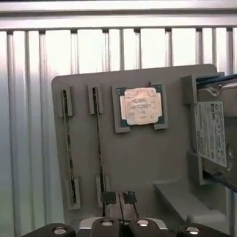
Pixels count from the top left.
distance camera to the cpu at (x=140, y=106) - 0.345 metres
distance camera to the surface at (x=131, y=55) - 0.362 metres
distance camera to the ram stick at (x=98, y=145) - 0.352 metres
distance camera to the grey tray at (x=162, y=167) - 0.364 metres
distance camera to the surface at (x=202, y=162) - 0.331 metres
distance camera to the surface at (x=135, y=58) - 0.363 metres
